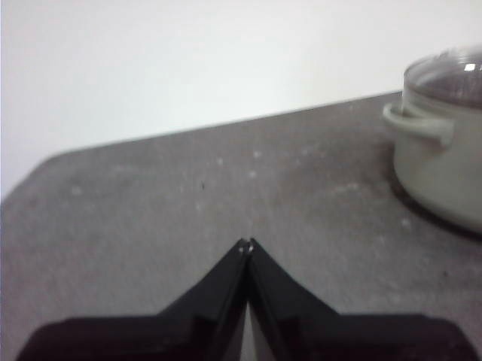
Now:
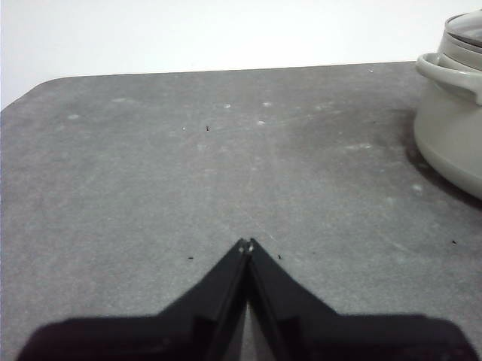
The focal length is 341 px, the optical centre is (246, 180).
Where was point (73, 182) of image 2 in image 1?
[82, 258]
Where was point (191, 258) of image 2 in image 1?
hidden
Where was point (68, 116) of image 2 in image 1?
[71, 192]
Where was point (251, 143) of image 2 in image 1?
[246, 196]
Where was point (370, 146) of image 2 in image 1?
[357, 185]
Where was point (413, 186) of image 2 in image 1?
[402, 222]
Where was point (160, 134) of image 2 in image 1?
[159, 198]
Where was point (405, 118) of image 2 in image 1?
[387, 153]
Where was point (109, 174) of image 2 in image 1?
[115, 246]
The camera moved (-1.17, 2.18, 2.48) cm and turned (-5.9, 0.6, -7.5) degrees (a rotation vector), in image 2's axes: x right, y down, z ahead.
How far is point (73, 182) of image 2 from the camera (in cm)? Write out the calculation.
Same point in image 1: (82, 258)
Lens distortion: small
Corrected for the turn = (82, 258) rotated by (5.9, -0.6, 7.5) degrees = (74, 200)
Shift in y = 200 - 182 = 18 px
Pixels from centre = 200 - 180 = 20 px
Depth = (focal length * move down - pixels from centre * move ahead) / shift = (341 * 2.18 - 20 * 2.48) / 18 = (743.38 - 49.6) / 18 = 693.78 / 18 = 38.5 cm
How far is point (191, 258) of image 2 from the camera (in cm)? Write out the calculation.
Same point in image 1: hidden, so can't triangulate
Depth by eye ≈ 28.2 cm
